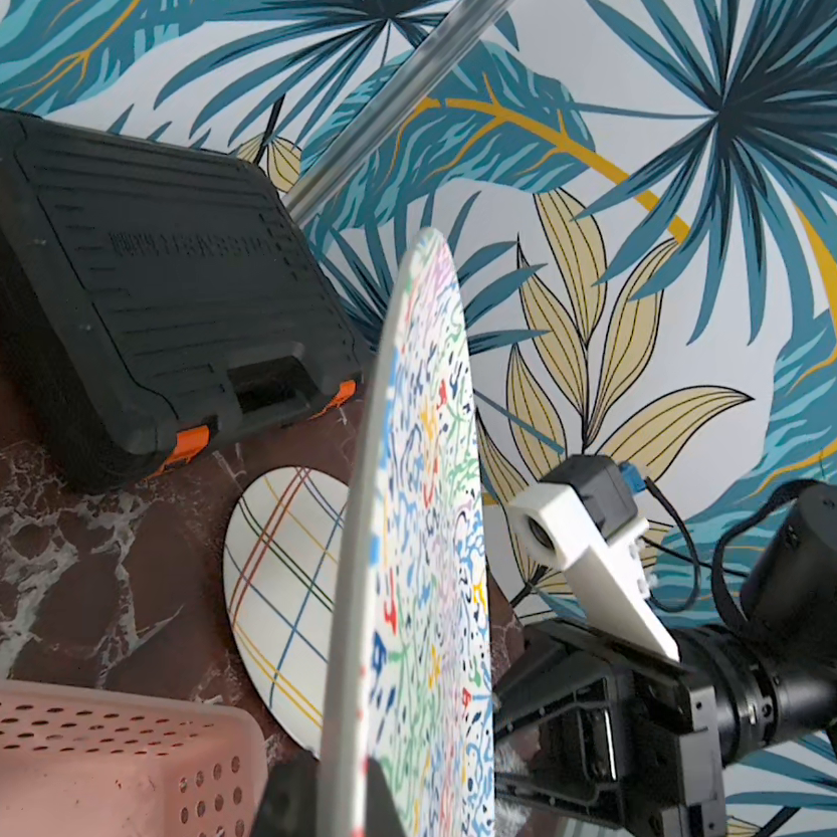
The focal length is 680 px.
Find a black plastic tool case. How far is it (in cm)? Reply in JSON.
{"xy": [146, 280], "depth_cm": 52.4}
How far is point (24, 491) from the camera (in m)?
0.450
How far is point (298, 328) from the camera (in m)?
0.645
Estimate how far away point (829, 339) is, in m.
0.653
